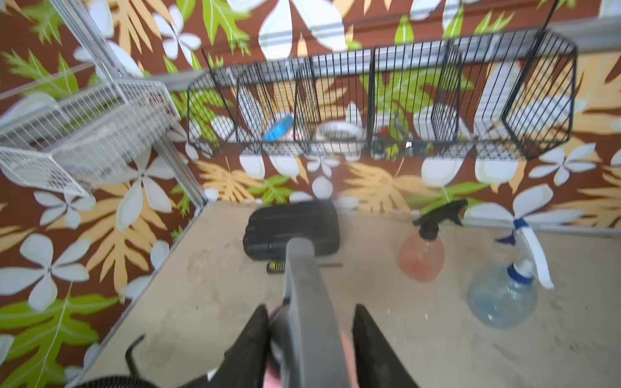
Query: Pixel 408,234 and pixel 242,27: which one is nearer to the camera?
Result: Pixel 242,27.
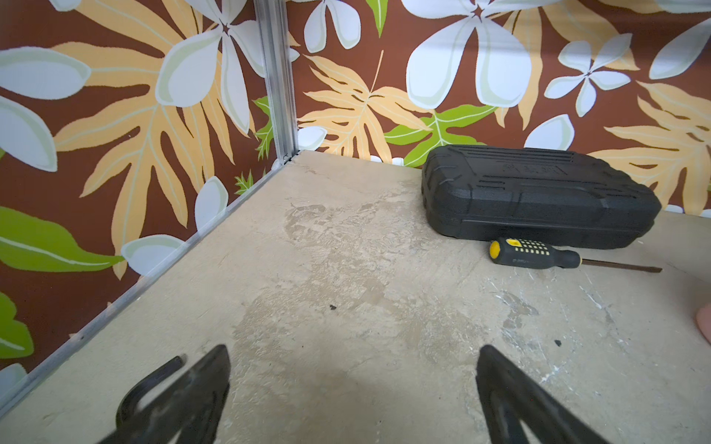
Query: Pixel 450,429 and pixel 631,174: which one is nearer to the camera?
Result: Pixel 450,429.
